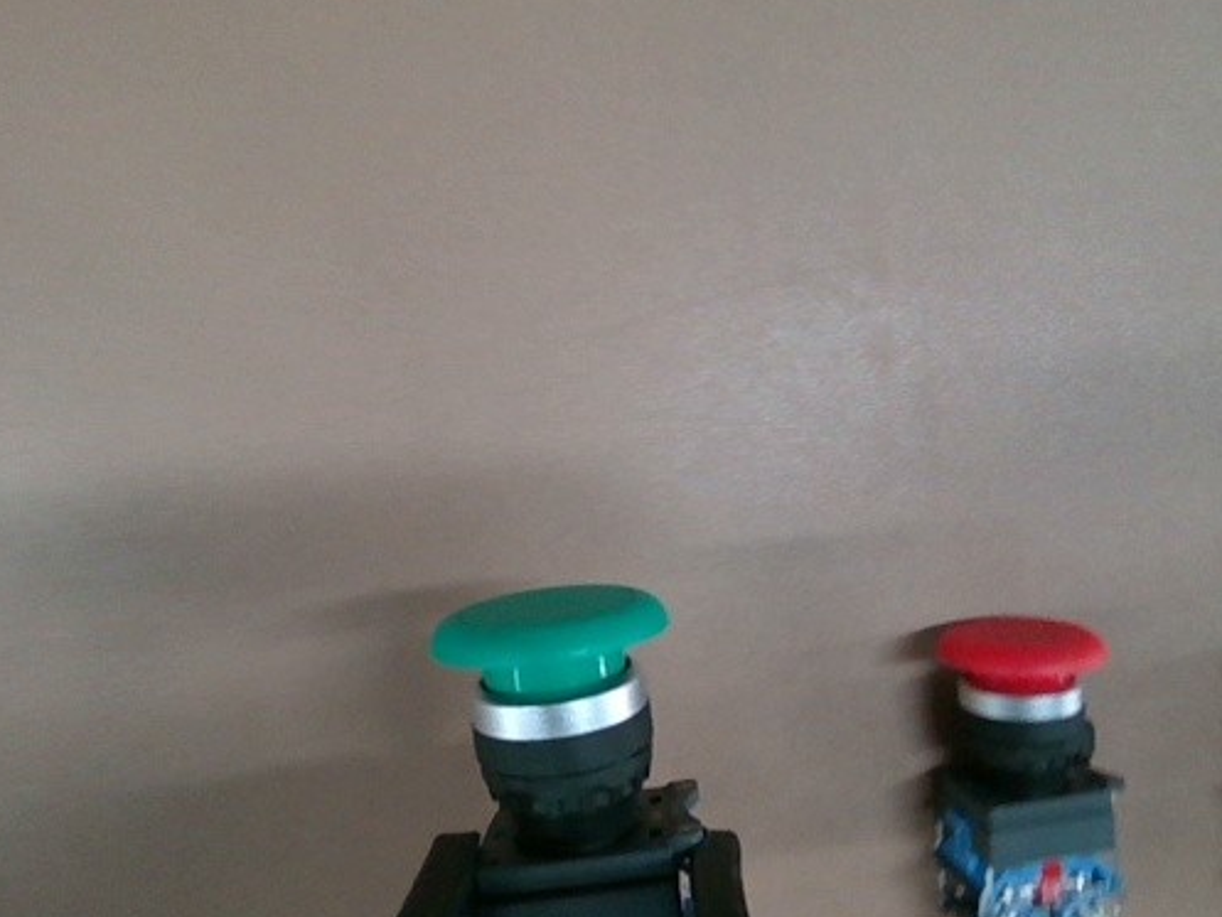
[request] Trimming the picture from its left side, which would disappear sooner: the red-capped button at pixel (1001, 655) or the green button at pixel (544, 645)?
[reply] The green button
[request] Suppose two copies of the red-capped button at pixel (1001, 655) slid sideways at the same speed in opposite directions. Which way, right or left, is the one that exits the photo last going?
[reply] Left
[request] With equal real widths, which would appear narrower in the image: the red-capped button at pixel (1001, 655) or the green button at pixel (544, 645)?
[reply] The red-capped button
[request] In a depth image where larger numbers mean farther from the camera, which would have the smaller value, the green button at pixel (544, 645) or the red-capped button at pixel (1001, 655)?
[reply] The green button
